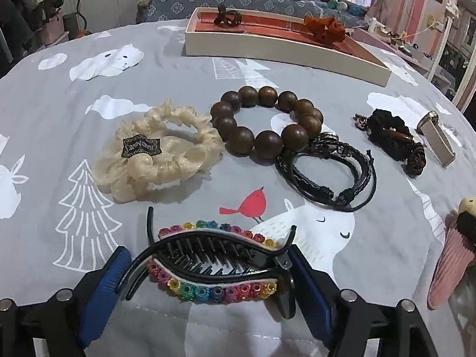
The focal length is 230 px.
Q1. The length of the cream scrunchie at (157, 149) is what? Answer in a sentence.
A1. Based on the photo, the length of the cream scrunchie at (157, 149) is estimated at 0.087 metres.

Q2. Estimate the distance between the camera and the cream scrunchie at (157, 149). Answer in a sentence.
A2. The camera sees the cream scrunchie at (157, 149) at a depth of 0.150 metres.

